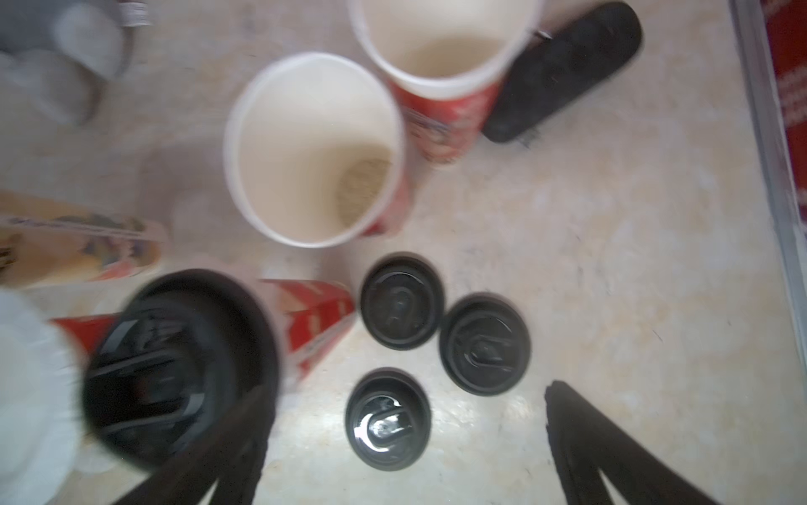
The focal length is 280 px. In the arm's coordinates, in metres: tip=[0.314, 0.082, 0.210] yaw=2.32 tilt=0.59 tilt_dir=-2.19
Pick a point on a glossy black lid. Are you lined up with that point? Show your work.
Glossy black lid: at (402, 300)
Where the gripper would land: (432, 327)
Gap right in the image ≈ -0.029 m
Gap up in the image ≈ 0.023 m
Image right, in the arm's axes = (cos(yaw), sin(yaw)) = (cos(2.32), sin(2.32)) = (-0.681, 0.732)
Image up, in the arm's axes = (-sin(yaw), cos(yaw)) = (-0.732, -0.681)
Move = gap right · image right + gap up · image up = -0.029 · (-0.681, 0.732) + 0.023 · (-0.732, -0.681) = (0.003, -0.037) m
Goal = tip + move = (0.314, 0.082) + (0.003, -0.037) = (0.317, 0.045) m
Distance to move = √(0.003² + (-0.037)²) = 0.037 m
Lined up (within 0.02 m)? 0.037 ≥ 0.02, so no
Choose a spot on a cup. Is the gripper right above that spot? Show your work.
Cup: at (315, 116)
Where the gripper would land: (432, 327)
Gap right in the image ≈ -0.069 m
Gap up in the image ≈ 0.137 m
Image right, in the arm's axes = (cos(yaw), sin(yaw)) = (cos(2.32), sin(2.32)) = (-0.681, 0.732)
Image up, in the arm's axes = (-sin(yaw), cos(yaw)) = (-0.732, -0.681)
Move = gap right · image right + gap up · image up = -0.069 · (-0.681, 0.732) + 0.137 · (-0.732, -0.681) = (-0.053, -0.144) m
Goal = tip + move = (0.314, 0.082) + (-0.053, -0.144) = (0.261, -0.062) m
Distance to move = √((-0.053)² + (-0.144)²) = 0.153 m
Lined up (within 0.02 m)? 0.153 ≥ 0.02, so no
